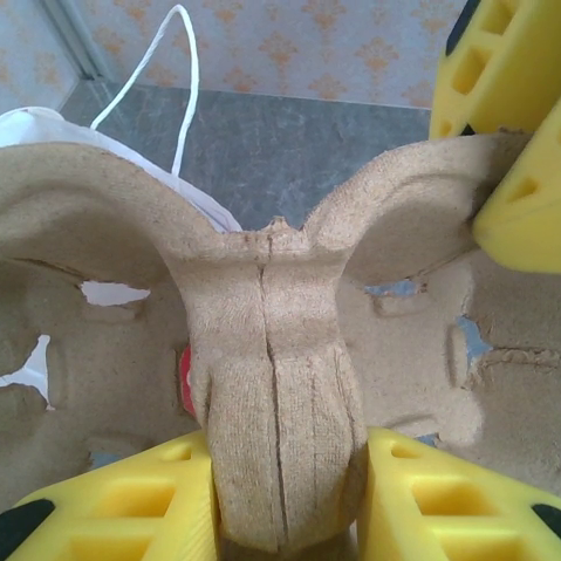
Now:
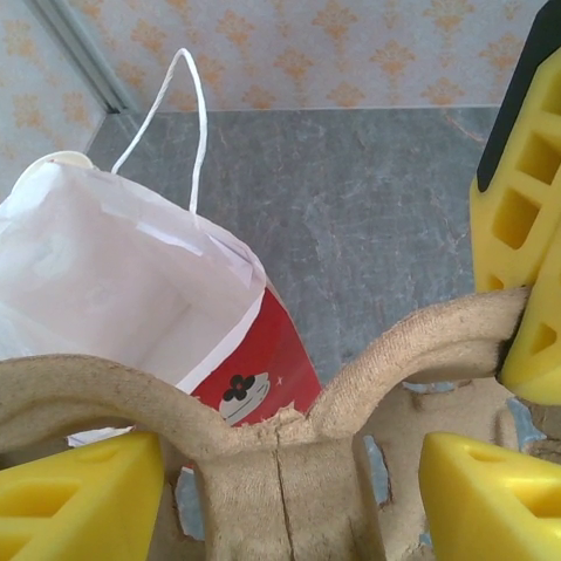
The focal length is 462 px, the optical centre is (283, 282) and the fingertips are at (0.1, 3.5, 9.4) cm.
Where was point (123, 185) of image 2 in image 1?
[101, 141]
